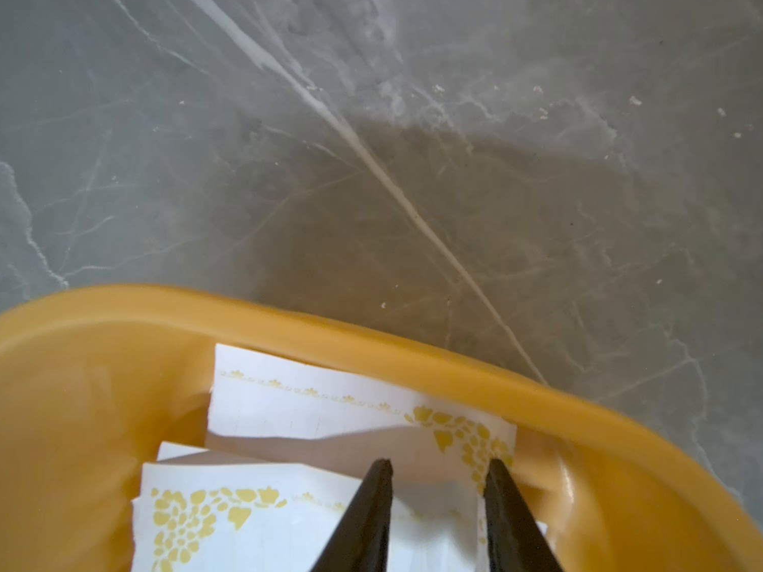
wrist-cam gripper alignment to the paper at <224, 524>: 6.2 cm to the left, 1.7 cm down
